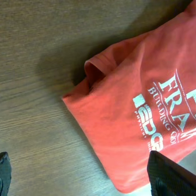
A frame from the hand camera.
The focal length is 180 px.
What's the fingertip-to-target distance if the target is the red-orange T-shirt at (124, 135) in mm? Just the number. 125
